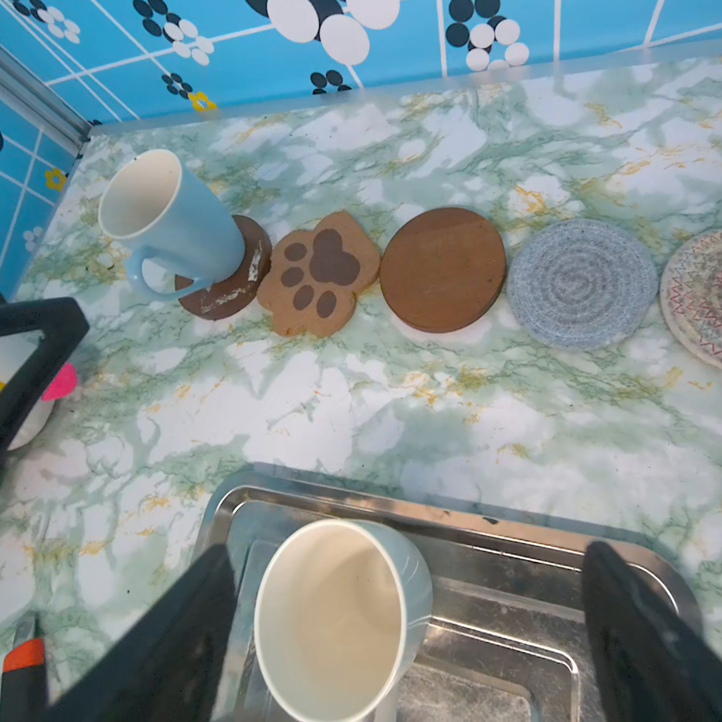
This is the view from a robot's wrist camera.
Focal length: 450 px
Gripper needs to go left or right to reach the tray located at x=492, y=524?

right

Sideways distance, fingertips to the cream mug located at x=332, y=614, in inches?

1.6 inches left

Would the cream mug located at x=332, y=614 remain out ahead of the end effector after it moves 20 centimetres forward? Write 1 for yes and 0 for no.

0

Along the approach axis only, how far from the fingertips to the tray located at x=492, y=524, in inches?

5.9 inches

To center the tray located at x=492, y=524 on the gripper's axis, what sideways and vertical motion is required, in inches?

2.6 inches right / 6.6 inches down

